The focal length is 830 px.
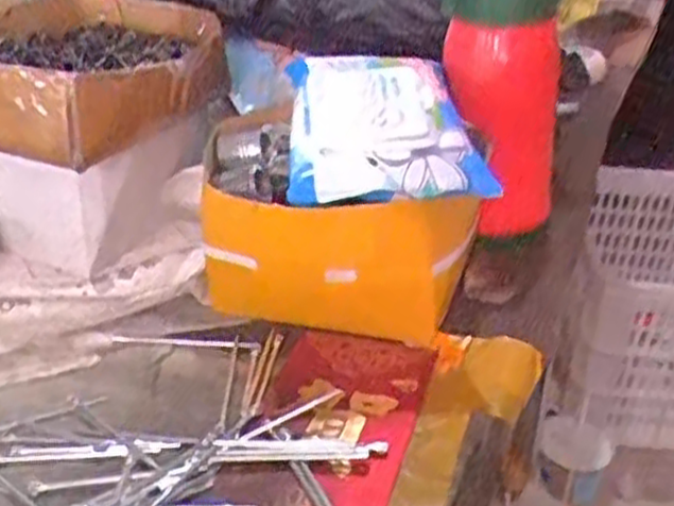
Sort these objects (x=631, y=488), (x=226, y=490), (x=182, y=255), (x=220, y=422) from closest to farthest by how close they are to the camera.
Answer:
(x=226, y=490)
(x=220, y=422)
(x=182, y=255)
(x=631, y=488)

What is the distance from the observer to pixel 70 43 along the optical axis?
0.634m

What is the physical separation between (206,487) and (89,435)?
0.259 ft

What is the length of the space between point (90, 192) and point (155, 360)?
0.131m

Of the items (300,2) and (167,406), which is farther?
(300,2)

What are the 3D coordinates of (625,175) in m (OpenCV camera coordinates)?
(0.501, -0.134, 1.429)

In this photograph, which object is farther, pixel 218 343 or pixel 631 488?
pixel 631 488

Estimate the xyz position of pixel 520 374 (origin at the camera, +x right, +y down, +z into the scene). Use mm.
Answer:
(110, 73, 495)

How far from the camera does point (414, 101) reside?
0.496 metres

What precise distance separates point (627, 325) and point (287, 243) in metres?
0.825

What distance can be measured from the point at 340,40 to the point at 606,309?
0.672m

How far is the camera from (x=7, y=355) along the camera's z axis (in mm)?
512

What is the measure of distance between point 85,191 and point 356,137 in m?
0.206

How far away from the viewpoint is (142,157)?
577 mm

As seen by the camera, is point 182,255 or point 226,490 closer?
point 226,490

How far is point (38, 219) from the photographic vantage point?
592mm

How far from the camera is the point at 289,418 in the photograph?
443 millimetres

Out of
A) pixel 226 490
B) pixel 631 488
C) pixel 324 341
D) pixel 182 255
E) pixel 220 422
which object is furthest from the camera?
pixel 631 488

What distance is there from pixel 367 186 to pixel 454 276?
101 mm

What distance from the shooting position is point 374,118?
480 millimetres

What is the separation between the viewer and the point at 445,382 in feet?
1.566

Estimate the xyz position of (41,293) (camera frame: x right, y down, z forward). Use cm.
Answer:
(-19.9, 2.8, 56.3)

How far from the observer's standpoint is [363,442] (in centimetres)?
43.6
